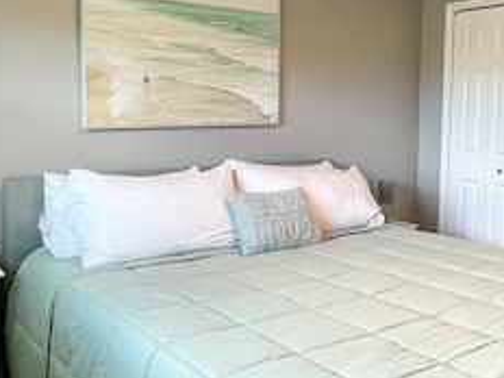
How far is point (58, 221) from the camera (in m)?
2.60
